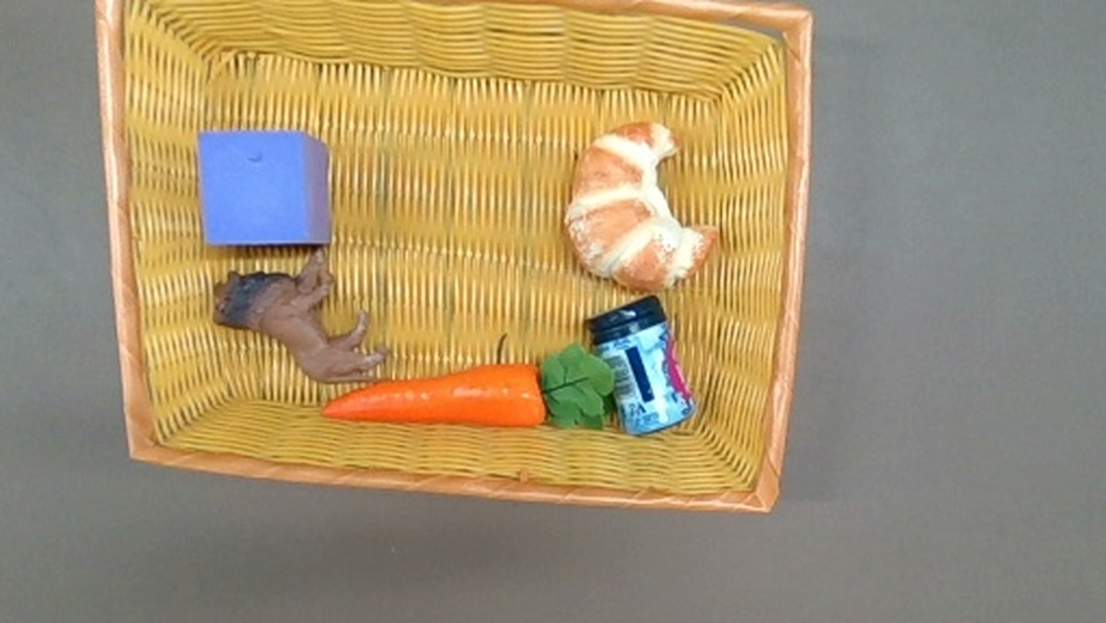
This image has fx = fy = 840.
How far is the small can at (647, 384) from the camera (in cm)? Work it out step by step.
Actual size ≈ 7.8 cm
Edges: (621, 307), (662, 429)
Size in pixels = sqrt((662 - 621)^2 + (429 - 307)^2) = 129 px
Distance from the camera = focal length * actual size / size in pixels = 840 * 7.8 / 129 = 50.8 cm
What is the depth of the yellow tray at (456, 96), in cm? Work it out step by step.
Actual size ≈ 39.6 cm
Edges: (109, 213), (803, 258)
Size in pixels = sqrt((803 - 109)^2 + (258 - 213)^2) = 695 px
Distance from the camera = focal length * actual size / size in pixels = 840 * 39.6 / 695 = 47.9 cm
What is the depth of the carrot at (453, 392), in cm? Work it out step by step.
Actual size ≈ 12.1 cm
Edges: (357, 389), (543, 396)
Size in pixels = sqrt((543 - 357)^2 + (396 - 389)^2) = 186 px
Distance from the camera = focal length * actual size / size in pixels = 840 * 12.1 / 186 = 54.6 cm
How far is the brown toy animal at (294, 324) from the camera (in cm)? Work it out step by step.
Actual size ≈ 7.9 cm
Edges: (260, 274), (334, 381)
Size in pixels = sqrt((334 - 260)^2 + (381 - 274)^2) = 130 px
Distance from the camera = focal length * actual size / size in pixels = 840 * 7.9 / 130 = 51.0 cm
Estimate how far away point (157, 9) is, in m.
0.47
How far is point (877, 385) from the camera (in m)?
0.56
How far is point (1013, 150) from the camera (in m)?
0.53
